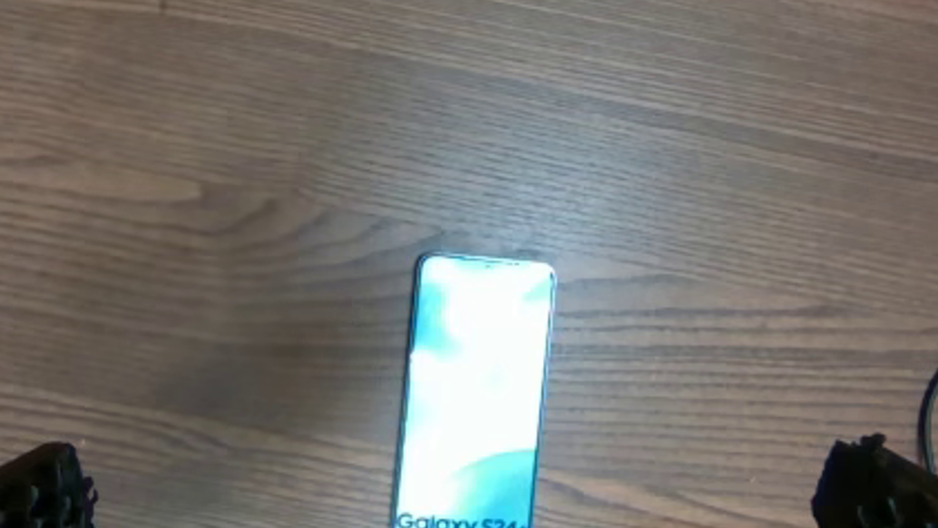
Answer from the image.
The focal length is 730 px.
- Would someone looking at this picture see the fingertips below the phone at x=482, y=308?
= yes
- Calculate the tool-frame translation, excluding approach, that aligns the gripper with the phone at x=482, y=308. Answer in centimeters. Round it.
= right 2, down 14
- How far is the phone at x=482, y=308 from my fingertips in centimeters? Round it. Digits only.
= 30
